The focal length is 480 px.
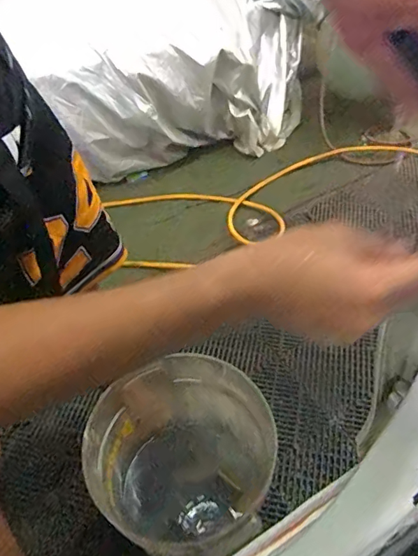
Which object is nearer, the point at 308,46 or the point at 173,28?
the point at 173,28

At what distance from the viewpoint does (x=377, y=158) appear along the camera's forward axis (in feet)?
5.490

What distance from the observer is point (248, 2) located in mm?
1574

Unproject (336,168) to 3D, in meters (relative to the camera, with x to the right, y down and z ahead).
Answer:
(0.457, -0.393, 1.716)

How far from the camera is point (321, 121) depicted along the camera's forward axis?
186.2 centimetres

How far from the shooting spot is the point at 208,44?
4.874 feet

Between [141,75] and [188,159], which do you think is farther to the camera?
[188,159]

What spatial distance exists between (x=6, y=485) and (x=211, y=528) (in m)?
0.392

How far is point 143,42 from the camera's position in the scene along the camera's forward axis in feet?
4.680

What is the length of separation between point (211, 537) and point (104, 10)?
1.464m

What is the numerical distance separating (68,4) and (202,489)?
1.441 metres

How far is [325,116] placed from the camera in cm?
183.9

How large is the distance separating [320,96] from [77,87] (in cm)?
93.1

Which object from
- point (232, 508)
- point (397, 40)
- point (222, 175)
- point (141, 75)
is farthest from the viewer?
point (222, 175)

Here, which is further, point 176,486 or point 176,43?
point 176,43

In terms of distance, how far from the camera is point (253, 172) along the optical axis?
1776mm

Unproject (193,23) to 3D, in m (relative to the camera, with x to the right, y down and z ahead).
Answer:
(-0.050, -0.801, 1.470)

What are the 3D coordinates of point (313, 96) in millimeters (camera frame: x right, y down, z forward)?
(405, -711, 1853)

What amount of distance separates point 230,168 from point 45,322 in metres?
1.565

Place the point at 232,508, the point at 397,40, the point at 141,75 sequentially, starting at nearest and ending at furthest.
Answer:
the point at 397,40, the point at 232,508, the point at 141,75

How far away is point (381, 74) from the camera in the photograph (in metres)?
0.299

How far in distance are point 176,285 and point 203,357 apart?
1.852 ft

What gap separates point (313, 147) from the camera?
1867mm
